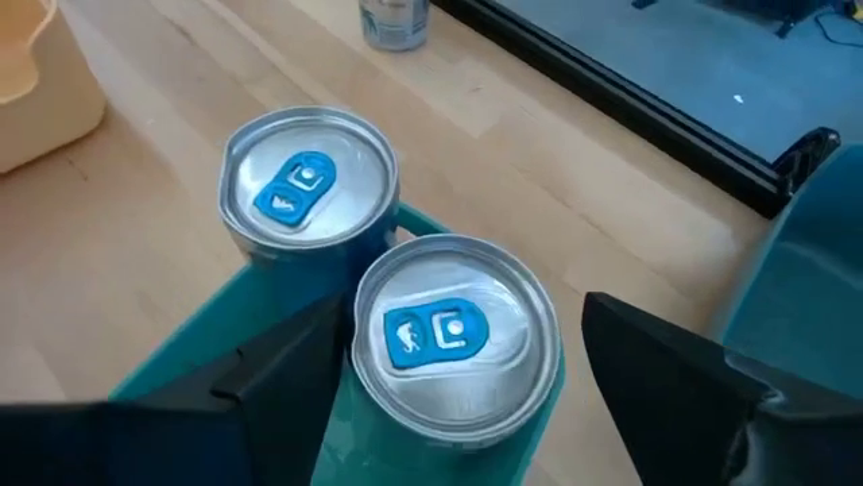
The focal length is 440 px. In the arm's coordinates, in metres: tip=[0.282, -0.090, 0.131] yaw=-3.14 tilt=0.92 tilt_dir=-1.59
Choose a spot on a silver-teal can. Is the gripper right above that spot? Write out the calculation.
Silver-teal can: at (457, 339)
Spot straight below the gripper: (472, 315)
Error right in the image ≈ -0.003 m
Error up in the image ≈ -0.006 m
Image right, in the arm's axes = (cos(yaw), sin(yaw)) = (cos(-3.14), sin(-3.14)) = (-1.000, -0.002)
Image up, in the arm's axes = (-sin(yaw), cos(yaw)) = (0.002, -1.000)
Move = error right × image right + error up × image up = -0.003 × (-1.000, -0.002) + (-0.006) × (0.002, -1.000) = (0.003, 0.006) m
Goal = tip + move = (0.282, -0.090) + (0.003, 0.006) = (0.285, -0.084) m
Length of the move = √(0.003² + 0.006²) = 0.007 m
Lined up (within 0.02 m)? 0.007 < 0.02, so yes
